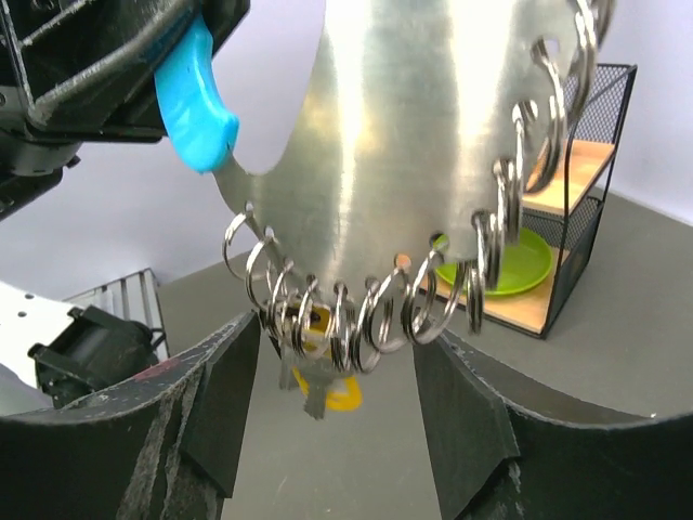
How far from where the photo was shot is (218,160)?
115 millimetres

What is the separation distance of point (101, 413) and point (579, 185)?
0.440m

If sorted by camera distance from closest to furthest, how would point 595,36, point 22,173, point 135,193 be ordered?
point 595,36, point 22,173, point 135,193

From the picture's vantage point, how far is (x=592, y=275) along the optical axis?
1.769ft

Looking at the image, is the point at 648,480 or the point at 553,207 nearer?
the point at 648,480

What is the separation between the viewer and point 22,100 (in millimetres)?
141

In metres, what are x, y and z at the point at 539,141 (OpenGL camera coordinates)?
(0.032, 0.021, -0.071)

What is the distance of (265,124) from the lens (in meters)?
0.667

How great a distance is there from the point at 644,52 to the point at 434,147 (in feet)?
2.292

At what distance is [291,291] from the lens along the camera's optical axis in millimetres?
107

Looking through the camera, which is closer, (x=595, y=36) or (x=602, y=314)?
(x=595, y=36)

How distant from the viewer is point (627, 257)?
55.6 centimetres

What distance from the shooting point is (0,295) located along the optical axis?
0.365 meters

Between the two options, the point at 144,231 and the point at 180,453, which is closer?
the point at 180,453

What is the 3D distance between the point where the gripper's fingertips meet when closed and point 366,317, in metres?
0.056

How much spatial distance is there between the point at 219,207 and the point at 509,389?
677mm

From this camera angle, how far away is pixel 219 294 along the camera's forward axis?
62.5 centimetres

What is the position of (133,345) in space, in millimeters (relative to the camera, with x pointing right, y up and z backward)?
(-196, -75, -389)

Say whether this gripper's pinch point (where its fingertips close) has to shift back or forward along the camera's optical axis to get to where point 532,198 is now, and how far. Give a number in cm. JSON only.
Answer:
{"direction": "forward", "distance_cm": 24.8}

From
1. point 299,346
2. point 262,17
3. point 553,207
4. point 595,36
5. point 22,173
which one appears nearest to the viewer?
point 595,36

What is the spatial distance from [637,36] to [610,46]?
0.041m

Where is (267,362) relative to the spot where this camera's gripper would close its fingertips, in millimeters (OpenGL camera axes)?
(-90, -98, -360)

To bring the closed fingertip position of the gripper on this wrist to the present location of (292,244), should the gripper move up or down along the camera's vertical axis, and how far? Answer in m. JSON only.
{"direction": "up", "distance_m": 0.025}

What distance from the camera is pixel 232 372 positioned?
0.111 m

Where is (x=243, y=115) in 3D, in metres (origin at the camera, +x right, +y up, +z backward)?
(-0.158, 0.226, -0.646)

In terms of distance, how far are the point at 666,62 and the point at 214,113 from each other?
0.692 m
